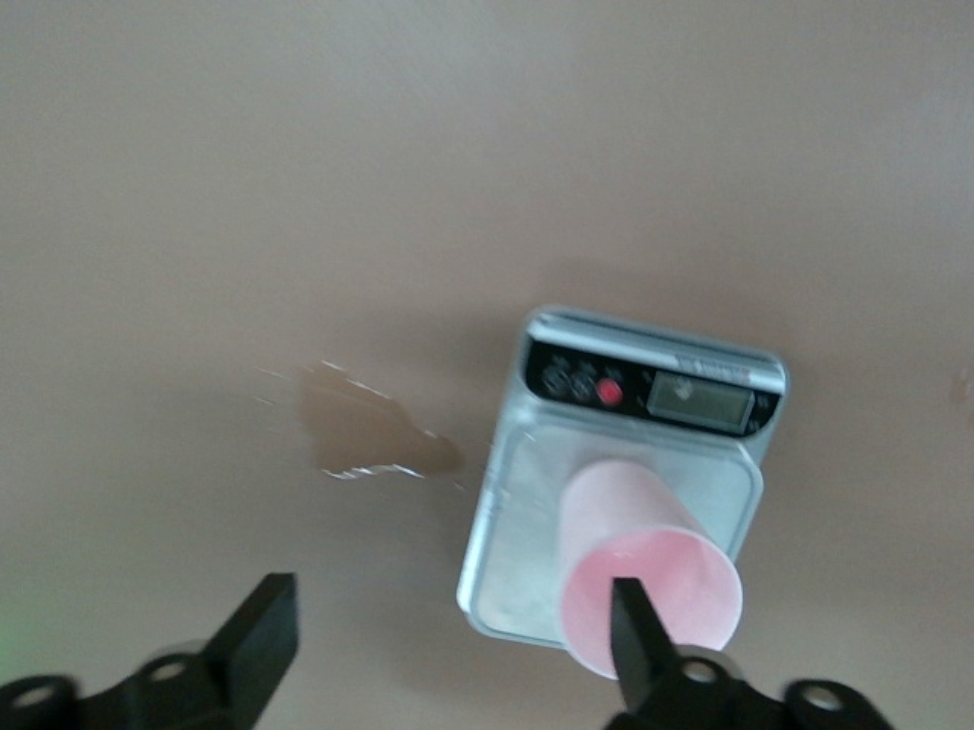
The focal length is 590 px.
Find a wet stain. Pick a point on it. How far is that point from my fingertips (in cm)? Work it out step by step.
Where the fingertips would meet: at (454, 594), depth ≈ 16.4 cm
Wet stain: at (366, 437), depth ≈ 35.2 cm
Ahead = object depth − fingertip depth = 35.2 − 16.4 = 18.8 cm
Right of the fingertips ≈ -6.5 cm
Down from the fingertips ≈ -2.3 cm
Total distance = √(ahead² + right² + down²) = √(18.8² + (-6.5)² + (-2.3)²) = 20.0 cm
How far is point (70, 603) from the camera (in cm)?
39.5
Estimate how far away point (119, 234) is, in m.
0.311
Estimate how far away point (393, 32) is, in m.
0.278
